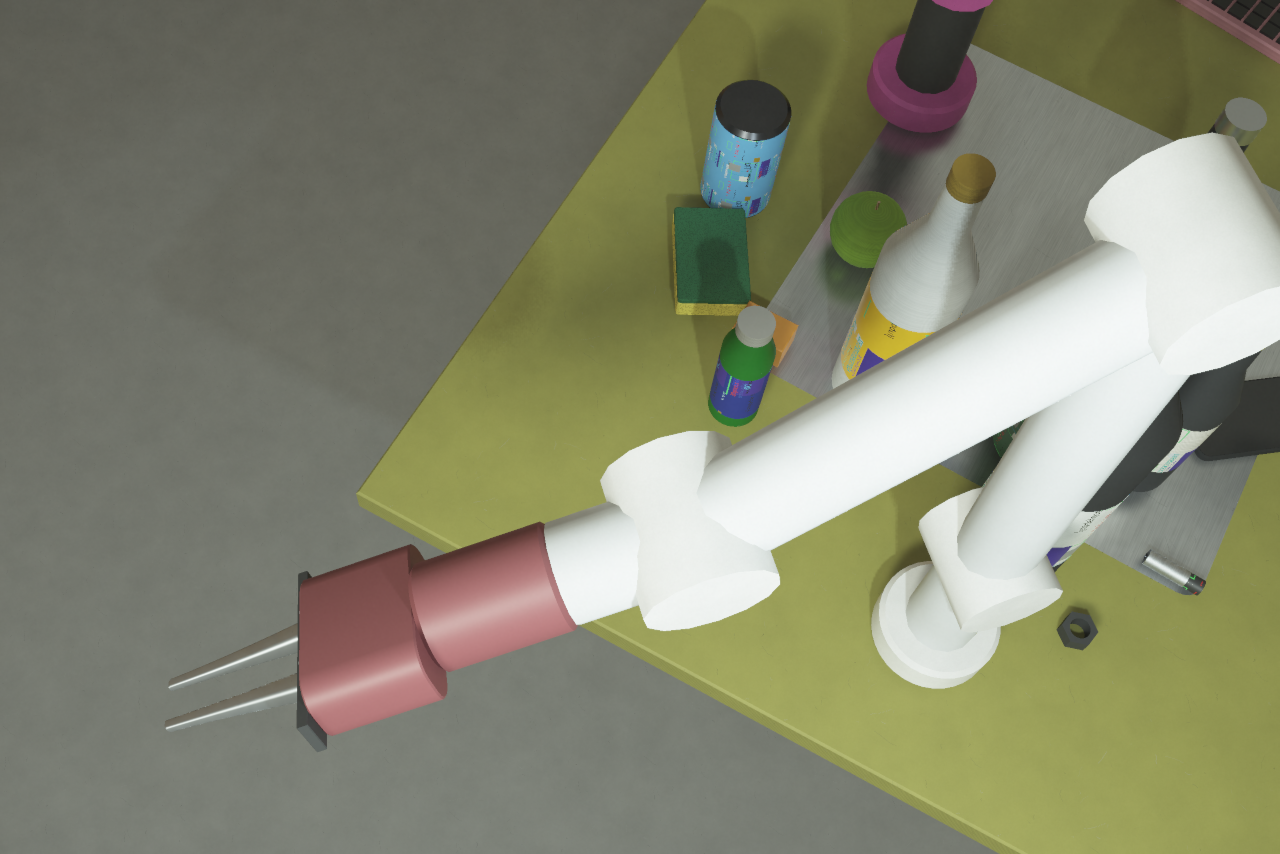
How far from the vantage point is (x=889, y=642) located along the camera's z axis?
3.480ft

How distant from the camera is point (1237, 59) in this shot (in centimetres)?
140.7

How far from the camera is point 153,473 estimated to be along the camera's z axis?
209.9 centimetres

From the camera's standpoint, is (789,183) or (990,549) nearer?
(990,549)

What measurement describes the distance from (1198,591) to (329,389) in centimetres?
143.9

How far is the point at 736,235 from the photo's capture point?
4.037 ft

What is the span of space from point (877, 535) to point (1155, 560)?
22.8cm

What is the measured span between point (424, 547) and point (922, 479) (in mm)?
1083

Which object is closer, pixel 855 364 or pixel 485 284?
pixel 855 364

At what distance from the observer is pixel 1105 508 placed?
0.98 m

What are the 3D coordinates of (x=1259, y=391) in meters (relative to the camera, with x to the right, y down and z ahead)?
(0.549, -0.031, 1.217)

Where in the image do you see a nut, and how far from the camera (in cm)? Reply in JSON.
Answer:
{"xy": [1084, 624], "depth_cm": 110.6}

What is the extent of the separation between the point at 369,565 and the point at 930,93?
2.671ft

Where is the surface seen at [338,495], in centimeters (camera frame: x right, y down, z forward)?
(-46.2, 10.5, 210.5)

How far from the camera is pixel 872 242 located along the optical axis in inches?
47.48

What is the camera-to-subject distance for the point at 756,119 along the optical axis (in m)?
1.17

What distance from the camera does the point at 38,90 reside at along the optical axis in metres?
2.41

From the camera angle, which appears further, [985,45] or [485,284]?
[485,284]
